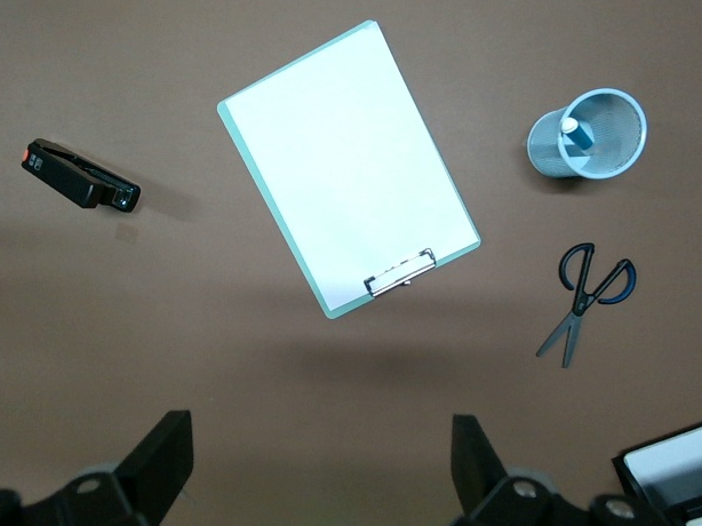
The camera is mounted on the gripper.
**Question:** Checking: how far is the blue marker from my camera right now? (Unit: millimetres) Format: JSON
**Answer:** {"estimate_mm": 506}

